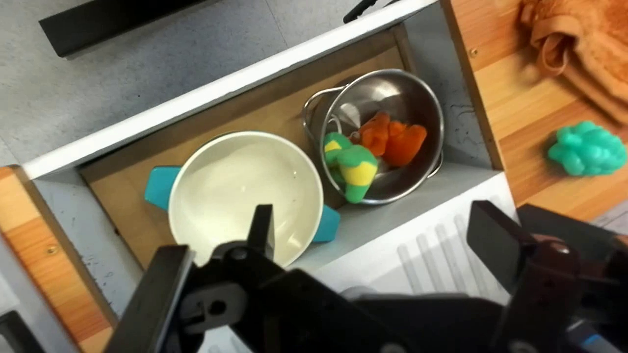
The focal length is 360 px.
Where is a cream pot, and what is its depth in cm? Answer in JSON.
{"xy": [235, 190], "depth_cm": 34.5}
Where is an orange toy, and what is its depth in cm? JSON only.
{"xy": [404, 144], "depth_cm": 34.0}
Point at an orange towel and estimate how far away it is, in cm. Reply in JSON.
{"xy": [601, 44], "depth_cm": 26.9}
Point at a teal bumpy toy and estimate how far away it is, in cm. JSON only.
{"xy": [588, 150], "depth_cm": 27.4}
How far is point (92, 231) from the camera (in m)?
0.29
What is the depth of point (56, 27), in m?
0.67
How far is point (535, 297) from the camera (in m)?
0.08
